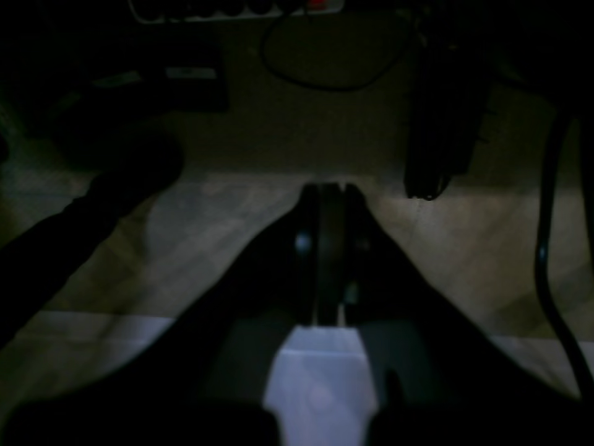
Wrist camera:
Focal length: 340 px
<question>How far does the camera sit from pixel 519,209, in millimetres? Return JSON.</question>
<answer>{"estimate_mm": 710}</answer>
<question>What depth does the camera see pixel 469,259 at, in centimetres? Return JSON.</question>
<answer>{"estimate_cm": 82.2}</answer>
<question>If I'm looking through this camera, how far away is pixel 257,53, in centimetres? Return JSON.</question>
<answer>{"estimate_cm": 59.3}</answer>
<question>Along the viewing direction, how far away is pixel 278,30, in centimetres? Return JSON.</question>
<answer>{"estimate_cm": 56.5}</answer>
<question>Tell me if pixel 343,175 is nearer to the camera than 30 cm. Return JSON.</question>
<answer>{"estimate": false}</answer>
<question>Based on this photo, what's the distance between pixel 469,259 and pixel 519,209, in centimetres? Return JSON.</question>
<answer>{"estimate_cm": 17.6}</answer>
